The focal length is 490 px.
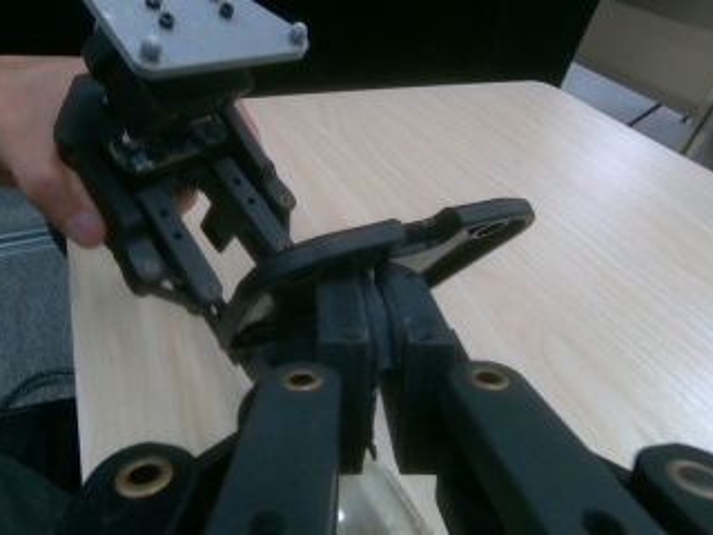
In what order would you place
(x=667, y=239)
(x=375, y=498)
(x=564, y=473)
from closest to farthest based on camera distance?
(x=564, y=473), (x=375, y=498), (x=667, y=239)

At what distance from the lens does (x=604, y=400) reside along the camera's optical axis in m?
0.27

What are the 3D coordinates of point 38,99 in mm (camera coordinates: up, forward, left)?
(65, 176, 122)

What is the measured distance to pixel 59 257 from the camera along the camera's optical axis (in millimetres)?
1053

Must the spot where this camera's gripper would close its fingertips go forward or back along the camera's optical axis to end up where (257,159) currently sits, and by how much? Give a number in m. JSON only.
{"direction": "forward", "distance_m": 0.091}

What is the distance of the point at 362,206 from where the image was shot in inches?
14.83

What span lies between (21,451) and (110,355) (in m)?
0.16

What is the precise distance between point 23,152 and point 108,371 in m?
0.12

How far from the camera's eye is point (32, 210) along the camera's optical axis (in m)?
1.15

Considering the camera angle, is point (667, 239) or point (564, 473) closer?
point (564, 473)

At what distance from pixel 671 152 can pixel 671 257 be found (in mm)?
208

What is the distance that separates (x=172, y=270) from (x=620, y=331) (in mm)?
274

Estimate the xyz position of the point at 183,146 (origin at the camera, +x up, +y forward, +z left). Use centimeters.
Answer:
(4.8, 18.4, 6.8)

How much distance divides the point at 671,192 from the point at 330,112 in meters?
0.33

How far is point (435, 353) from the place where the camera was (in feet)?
0.24

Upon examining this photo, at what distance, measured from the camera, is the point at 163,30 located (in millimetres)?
141

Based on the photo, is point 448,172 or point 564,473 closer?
point 564,473

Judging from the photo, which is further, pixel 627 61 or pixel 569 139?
pixel 627 61

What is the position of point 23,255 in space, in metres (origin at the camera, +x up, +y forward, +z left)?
(0.028, 1.039, 0.757)

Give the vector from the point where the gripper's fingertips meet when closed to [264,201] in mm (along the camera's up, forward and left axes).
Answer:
(35, 92, 40)

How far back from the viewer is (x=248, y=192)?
7.86 inches

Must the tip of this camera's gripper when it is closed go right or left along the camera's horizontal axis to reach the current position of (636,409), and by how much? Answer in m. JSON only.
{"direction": "right", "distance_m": 0.149}

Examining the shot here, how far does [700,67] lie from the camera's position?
1486mm

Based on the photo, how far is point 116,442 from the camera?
0.21m

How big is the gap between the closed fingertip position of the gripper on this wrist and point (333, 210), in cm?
26.1

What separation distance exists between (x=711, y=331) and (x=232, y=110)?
0.33 m

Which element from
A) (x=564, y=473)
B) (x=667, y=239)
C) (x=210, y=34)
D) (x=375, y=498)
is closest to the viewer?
(x=564, y=473)
